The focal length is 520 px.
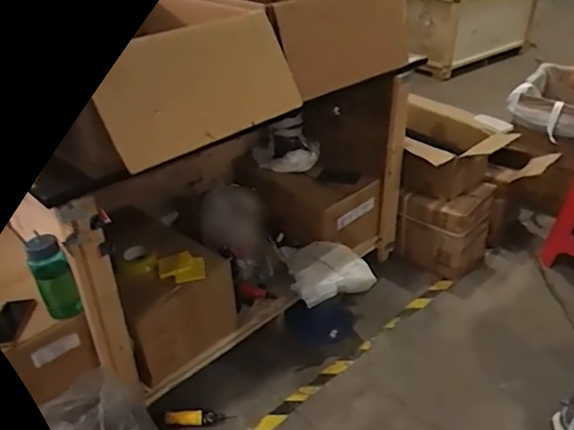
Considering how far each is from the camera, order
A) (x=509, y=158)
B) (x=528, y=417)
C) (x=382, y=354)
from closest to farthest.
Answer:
(x=528, y=417) < (x=382, y=354) < (x=509, y=158)

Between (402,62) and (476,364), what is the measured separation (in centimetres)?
111.8

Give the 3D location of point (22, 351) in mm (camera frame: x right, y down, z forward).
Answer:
(-619, 320, 1215)

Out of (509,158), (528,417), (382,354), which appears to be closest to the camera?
(528,417)

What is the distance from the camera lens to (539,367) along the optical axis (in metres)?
1.742

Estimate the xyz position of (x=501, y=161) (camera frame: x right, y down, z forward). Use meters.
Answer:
(1.022, -0.253, 2.471)

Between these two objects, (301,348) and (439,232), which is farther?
(439,232)

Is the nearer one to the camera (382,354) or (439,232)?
(382,354)

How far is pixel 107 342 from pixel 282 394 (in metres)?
0.664

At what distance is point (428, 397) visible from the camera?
68.03 inches

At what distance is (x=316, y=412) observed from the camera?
168.1 centimetres

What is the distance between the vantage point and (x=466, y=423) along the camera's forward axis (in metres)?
1.642

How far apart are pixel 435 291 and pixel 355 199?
56.8 centimetres

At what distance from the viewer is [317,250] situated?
6.461ft

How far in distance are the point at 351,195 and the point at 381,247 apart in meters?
0.435

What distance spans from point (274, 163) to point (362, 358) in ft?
2.967

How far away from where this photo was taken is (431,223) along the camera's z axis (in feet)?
7.353

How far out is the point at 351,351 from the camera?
190.7cm

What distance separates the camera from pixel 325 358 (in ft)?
6.047

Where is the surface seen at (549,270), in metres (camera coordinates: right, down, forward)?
(1.200, 0.252, 2.374)

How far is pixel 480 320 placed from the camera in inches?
75.84

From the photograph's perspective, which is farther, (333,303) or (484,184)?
(484,184)

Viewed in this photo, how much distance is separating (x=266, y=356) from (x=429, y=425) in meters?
0.605
